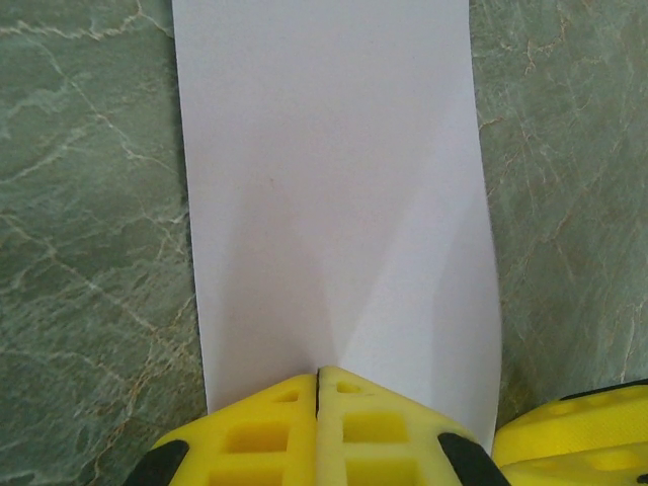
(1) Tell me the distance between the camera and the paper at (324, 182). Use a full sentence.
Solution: The paper at (324, 182) lies at roughly 9.6 centimeters from the camera.
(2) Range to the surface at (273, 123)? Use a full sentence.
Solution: Measured from the camera, the surface at (273, 123) is 8.9 centimeters away.
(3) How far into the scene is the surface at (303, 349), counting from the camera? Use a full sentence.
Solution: The photo places the surface at (303, 349) at a depth of 9.3 centimeters.
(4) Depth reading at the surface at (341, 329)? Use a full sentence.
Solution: The distance from the camera to the surface at (341, 329) is 9.9 centimeters.
